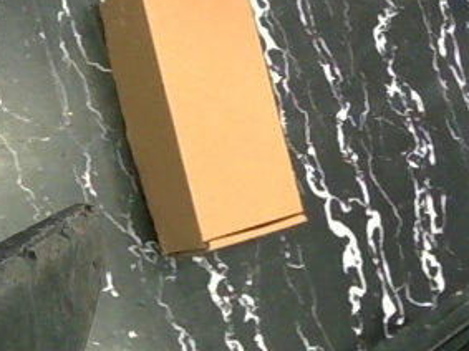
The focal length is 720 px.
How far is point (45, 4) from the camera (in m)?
0.47
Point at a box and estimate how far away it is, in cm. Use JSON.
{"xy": [204, 126], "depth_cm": 47.0}
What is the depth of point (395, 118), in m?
0.70
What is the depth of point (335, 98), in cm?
64.7
